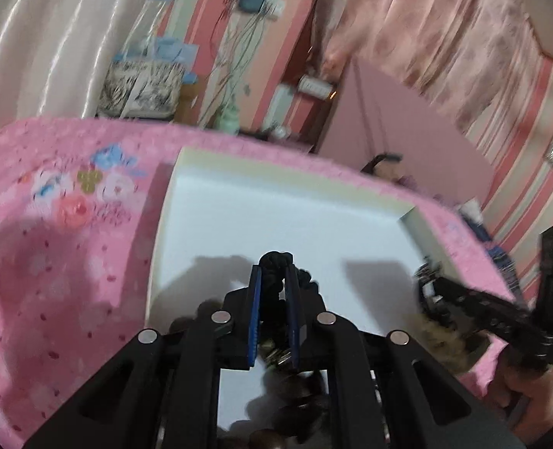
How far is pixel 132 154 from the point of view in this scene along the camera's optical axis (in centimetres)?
19.3

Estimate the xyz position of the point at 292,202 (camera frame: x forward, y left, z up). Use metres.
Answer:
(0.249, -0.017, 0.023)

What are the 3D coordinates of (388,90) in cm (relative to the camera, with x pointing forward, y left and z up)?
(88.3, -52.2, 61.5)

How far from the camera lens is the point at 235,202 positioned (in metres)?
0.216

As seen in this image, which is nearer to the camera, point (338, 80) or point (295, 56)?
point (295, 56)

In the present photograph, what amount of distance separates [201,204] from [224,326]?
144 millimetres

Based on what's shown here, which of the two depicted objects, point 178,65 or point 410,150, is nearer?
point 178,65

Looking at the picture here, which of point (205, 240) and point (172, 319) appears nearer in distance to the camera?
point (172, 319)

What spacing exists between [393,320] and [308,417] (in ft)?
0.435

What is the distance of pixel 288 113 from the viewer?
983 mm

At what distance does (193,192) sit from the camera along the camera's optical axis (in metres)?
0.203

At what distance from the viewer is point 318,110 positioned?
0.978m

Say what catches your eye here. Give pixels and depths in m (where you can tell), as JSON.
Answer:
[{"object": "shallow white tray", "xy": [273, 215], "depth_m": 0.224}, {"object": "black braided bracelet", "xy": [277, 258]}]

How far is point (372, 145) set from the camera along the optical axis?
3.349 feet

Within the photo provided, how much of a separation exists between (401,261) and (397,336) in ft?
0.719

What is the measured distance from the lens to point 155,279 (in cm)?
12.7

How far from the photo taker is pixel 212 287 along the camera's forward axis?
149 mm

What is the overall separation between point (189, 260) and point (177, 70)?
22.07 inches
